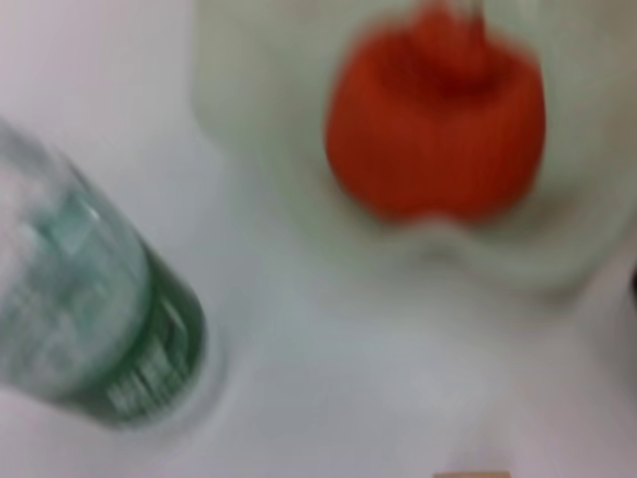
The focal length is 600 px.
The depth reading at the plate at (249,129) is 0.24 m.
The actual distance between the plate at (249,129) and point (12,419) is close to 0.16 m.
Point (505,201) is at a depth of 0.22 m.
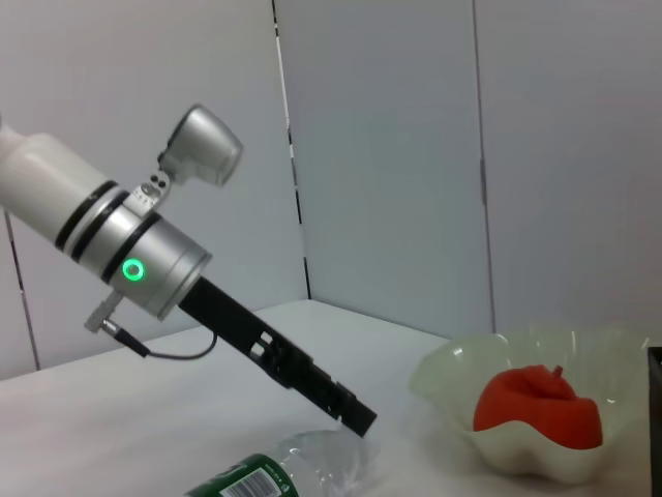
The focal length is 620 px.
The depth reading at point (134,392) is 0.69 m.
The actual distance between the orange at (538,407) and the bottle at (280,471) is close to 0.18 m.
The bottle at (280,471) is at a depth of 0.38 m.
